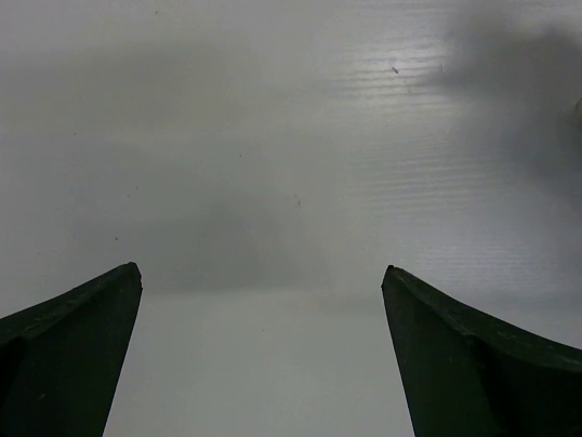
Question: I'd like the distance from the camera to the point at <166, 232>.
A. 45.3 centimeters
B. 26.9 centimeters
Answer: B

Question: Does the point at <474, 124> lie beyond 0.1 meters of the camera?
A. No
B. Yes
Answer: B

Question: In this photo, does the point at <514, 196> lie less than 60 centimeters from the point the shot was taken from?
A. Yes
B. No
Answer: A

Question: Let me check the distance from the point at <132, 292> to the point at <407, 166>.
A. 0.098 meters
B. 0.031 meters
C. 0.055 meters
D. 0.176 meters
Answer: D

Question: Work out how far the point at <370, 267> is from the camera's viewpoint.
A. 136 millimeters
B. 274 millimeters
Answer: B

